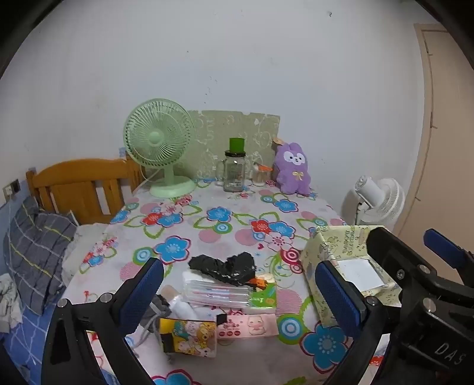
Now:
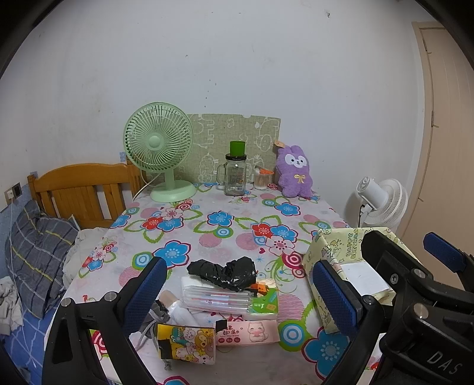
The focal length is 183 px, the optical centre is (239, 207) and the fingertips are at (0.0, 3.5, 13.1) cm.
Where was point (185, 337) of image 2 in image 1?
[187, 330]
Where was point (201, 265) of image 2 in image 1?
[202, 260]
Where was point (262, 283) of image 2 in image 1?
[261, 278]
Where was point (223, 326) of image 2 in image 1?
[223, 320]
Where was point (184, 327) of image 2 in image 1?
[186, 321]
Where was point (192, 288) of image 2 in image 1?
[193, 282]
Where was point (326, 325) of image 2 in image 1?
[323, 319]
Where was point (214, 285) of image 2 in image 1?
[215, 280]
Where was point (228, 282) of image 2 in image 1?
[229, 276]
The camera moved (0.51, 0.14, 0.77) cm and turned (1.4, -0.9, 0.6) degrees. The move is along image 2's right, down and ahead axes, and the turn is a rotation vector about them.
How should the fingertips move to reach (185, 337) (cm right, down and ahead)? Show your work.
Same point in image 1: (187, 330)
Lens distortion: too large to triangulate
Depth by eye ≈ 17.5 cm
Right of the camera ≈ -6.5 cm
Down from the camera ≈ 15.9 cm
From the fingertips = (right, down, depth) - fingertips = (-6.5, 15.9, 17.5) - (0.0, 3.5, 13.1) = (-6.5, 12.4, 4.4) cm
Between the fingers? no
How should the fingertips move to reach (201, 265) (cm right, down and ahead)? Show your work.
Same point in image 1: (202, 260)
Lens distortion: small
Corrected for the turn = (202, 260) rotated by (-1.4, 0.9, -0.6) degrees = (205, 265)
Disparity in x = 205 - 201 = 4 px, too small to triangulate
Depth by eye ≈ 26.7 cm
Right of the camera ≈ -5.8 cm
Down from the camera ≈ 8.9 cm
From the fingertips = (right, down, depth) - fingertips = (-5.8, 8.9, 26.7) - (0.0, 3.5, 13.1) = (-5.8, 5.4, 13.6) cm
Between the fingers? no
